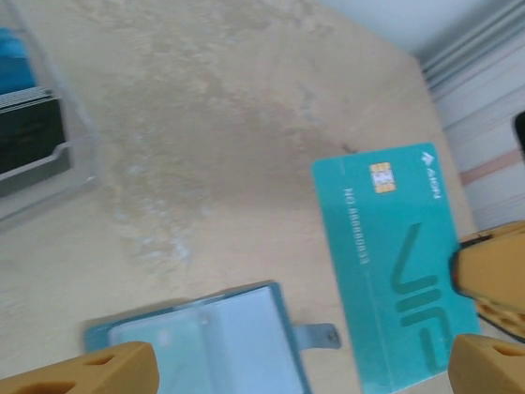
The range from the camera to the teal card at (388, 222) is 14 cm.
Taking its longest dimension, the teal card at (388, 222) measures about 9 cm.
